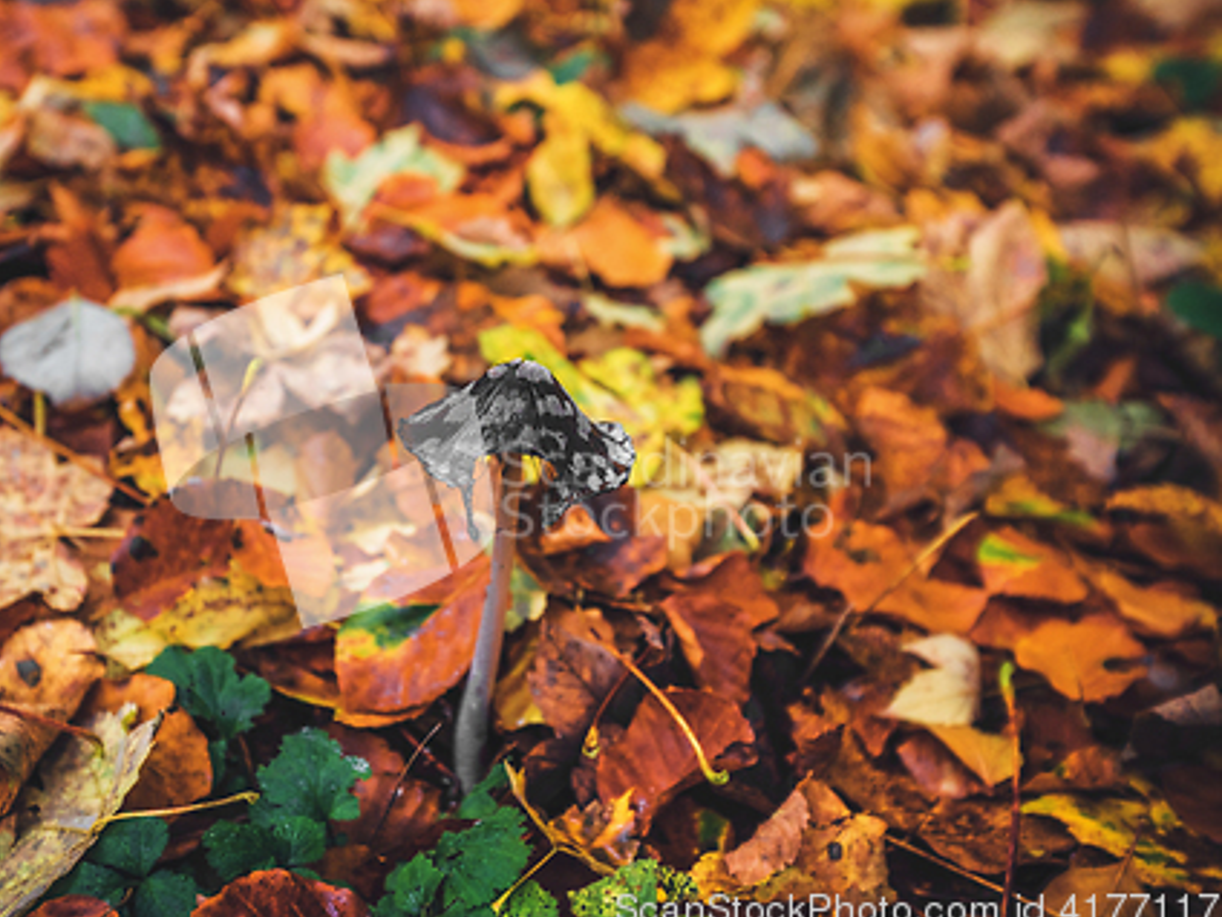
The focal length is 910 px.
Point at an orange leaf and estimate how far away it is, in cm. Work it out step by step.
Position in the image: (281, 906)
Opposite edges: (191, 915), (364, 906)
Apparent span = sqrt((364 - 191)^2 + (915 - 906)^2) = 173 px
Real span: about 4.9 cm
Distance from the camera = focal length * real span / apparent span = 910 * 4.9 / 173 = 25.8 cm
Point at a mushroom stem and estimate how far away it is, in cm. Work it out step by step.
Position in the image: (488, 635)
Opposite edges: (465, 791), (517, 457)
Apparent span = sqrt((517 - 465)^2 + (791 - 457)^2) = 338 px
Real span: about 11.0 cm
Distance from the camera = focal length * real span / apparent span = 910 * 11.0 / 338 = 29.6 cm
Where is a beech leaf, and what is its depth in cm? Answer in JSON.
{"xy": [70, 353], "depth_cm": 36.7}
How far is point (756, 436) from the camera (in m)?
0.391
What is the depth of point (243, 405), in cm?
35.6
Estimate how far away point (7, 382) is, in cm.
37.8
